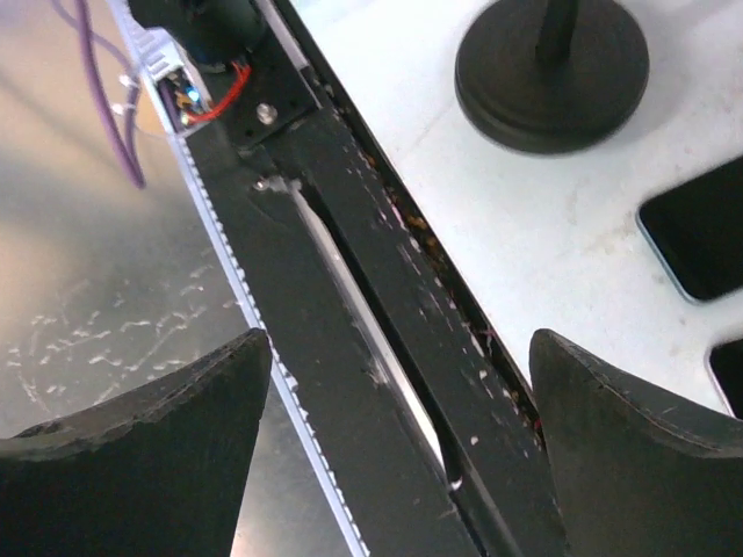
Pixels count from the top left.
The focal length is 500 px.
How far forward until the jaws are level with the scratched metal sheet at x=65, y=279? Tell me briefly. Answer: The scratched metal sheet at x=65, y=279: 17 centimeters.
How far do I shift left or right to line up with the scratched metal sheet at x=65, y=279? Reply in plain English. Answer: 27 centimeters left to line up with the scratched metal sheet at x=65, y=279.
